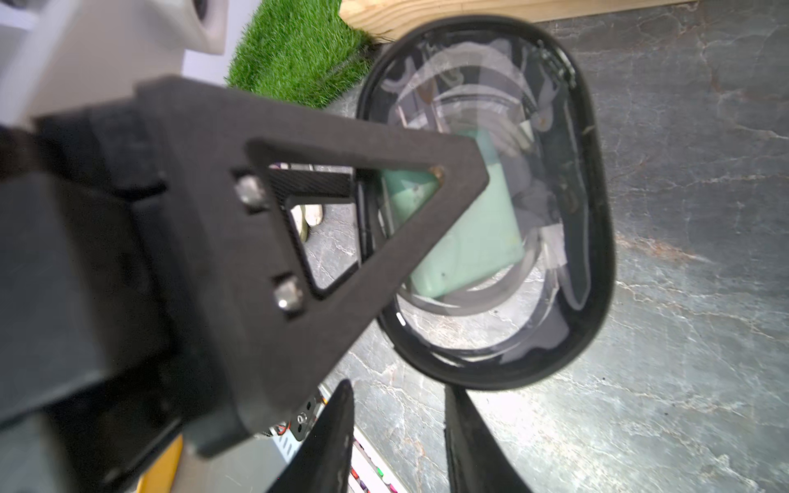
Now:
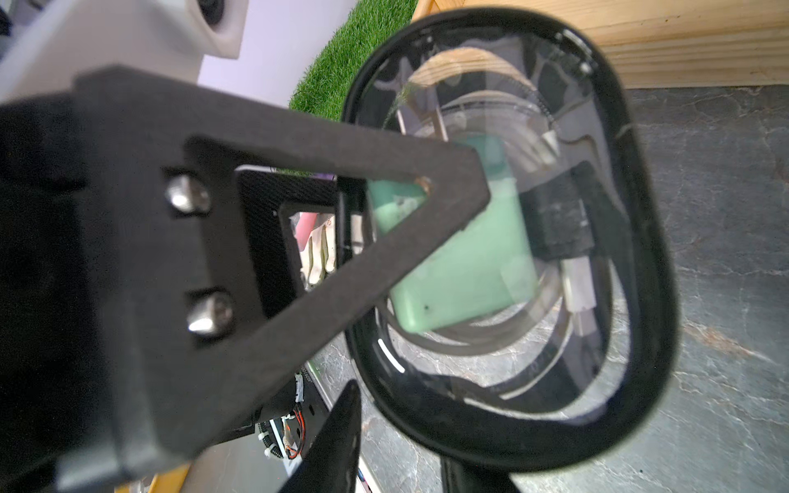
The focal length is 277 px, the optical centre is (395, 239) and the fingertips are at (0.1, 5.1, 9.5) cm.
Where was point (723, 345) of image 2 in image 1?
[669, 254]
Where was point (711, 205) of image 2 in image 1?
[656, 125]
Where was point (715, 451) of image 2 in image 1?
[664, 349]
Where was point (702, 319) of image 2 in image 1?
[651, 233]
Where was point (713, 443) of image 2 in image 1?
[662, 342]
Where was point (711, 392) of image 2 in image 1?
[660, 298]
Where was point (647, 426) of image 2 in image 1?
[606, 339]
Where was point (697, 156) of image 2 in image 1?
[643, 79]
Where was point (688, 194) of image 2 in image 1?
[636, 116]
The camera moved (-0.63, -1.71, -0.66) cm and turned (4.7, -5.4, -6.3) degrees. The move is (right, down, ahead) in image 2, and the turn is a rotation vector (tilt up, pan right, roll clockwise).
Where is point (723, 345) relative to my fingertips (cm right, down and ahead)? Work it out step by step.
Same point in image 1: (669, 254)
Lens distortion: small, but non-square pixels can throw off triangulation
Depth ≈ 17.7 cm
Right of the camera ≈ 21.0 cm
Down from the camera ≈ 6.4 cm
From the fingertips = (right, down, depth) − fingertips = (21.0, 6.4, 17.7) − (0.1, 5.1, 9.5) = (20.9, 1.3, 8.2) cm
Between the fingers? no
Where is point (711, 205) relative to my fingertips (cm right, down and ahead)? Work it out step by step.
Same point in image 1: (656, 125)
Lens distortion: small, but non-square pixels can throw off triangulation
Depth ≈ 19.3 cm
Right of the camera ≈ 22.1 cm
Down from the camera ≈ -2.2 cm
From the fingertips = (right, down, depth) − fingertips = (22.1, -2.2, 19.3) − (0.1, 5.1, 9.5) = (22.0, -7.3, 9.8) cm
Between the fingers? no
